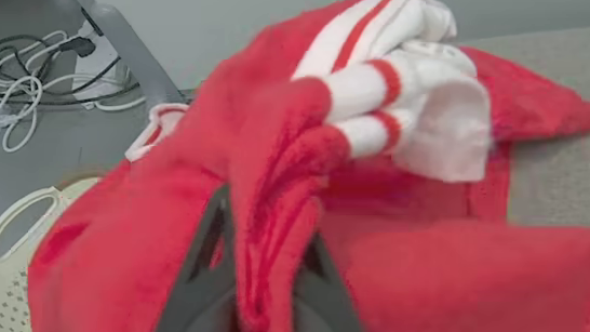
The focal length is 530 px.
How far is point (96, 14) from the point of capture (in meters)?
0.659

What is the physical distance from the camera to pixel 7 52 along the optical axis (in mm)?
1180

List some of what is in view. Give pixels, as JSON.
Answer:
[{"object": "red garment", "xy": [442, 309]}]

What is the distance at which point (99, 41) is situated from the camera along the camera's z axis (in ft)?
3.553

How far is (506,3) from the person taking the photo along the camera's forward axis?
0.513 metres

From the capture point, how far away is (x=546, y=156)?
22.4 centimetres

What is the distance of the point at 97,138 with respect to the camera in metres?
0.937

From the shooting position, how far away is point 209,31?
64.3 cm

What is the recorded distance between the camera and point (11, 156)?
3.254 ft

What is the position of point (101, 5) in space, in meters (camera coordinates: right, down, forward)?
(-0.243, -0.199, 0.649)

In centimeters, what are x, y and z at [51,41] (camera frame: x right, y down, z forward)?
(-54.0, -27.2, 114.7)
